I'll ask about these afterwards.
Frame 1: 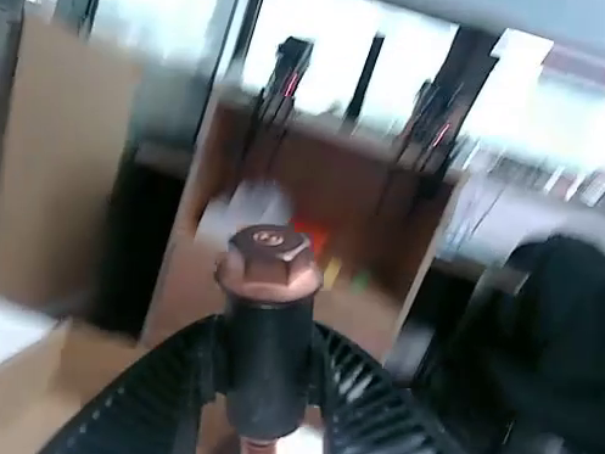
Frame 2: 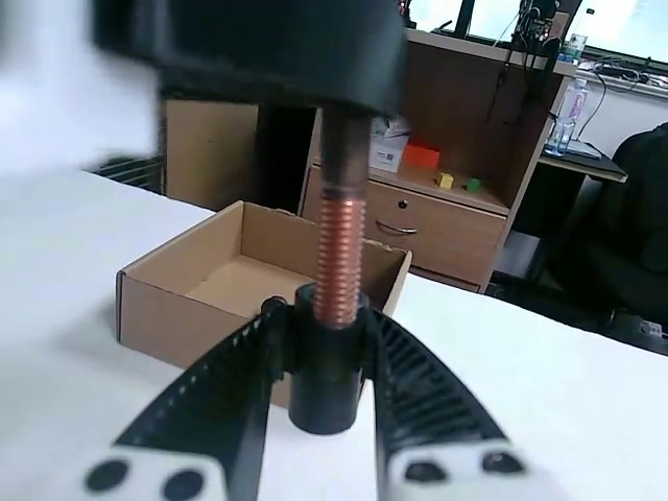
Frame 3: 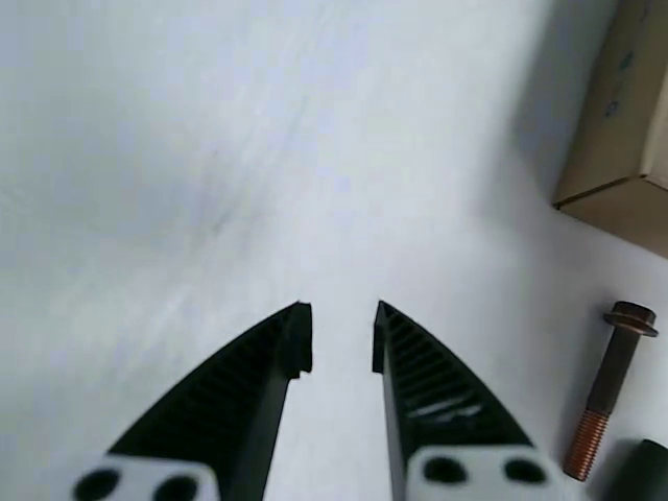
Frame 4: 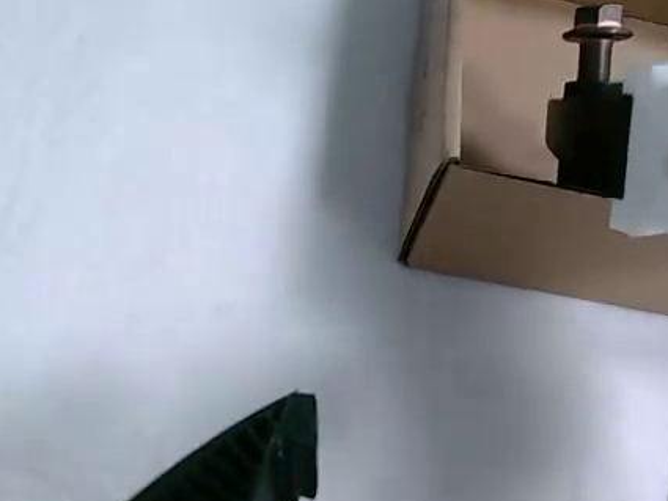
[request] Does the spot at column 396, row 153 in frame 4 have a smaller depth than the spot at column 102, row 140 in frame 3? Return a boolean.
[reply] false
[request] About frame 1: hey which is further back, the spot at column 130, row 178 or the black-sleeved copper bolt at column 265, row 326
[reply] the spot at column 130, row 178
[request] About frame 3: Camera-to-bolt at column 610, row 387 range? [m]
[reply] roughly 0.2 metres
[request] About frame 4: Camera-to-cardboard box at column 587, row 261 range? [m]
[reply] roughly 0.2 metres
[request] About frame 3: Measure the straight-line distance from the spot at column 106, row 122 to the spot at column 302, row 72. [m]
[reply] roughly 0.1 metres
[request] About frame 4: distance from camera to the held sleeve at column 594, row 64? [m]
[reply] roughly 0.2 metres
